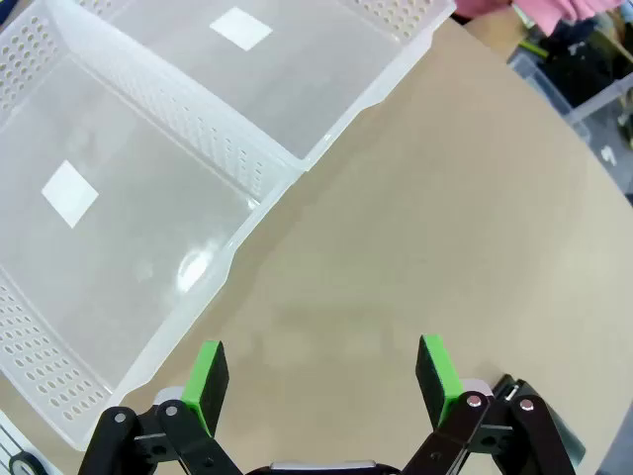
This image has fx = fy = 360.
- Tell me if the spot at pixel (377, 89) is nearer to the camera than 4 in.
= no
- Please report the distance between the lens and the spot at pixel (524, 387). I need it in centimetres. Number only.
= 24.9
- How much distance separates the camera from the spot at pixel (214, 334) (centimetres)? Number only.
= 24.7
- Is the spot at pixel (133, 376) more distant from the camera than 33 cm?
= no
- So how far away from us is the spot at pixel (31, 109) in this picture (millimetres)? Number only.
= 239
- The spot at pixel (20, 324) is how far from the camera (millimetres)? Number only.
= 196
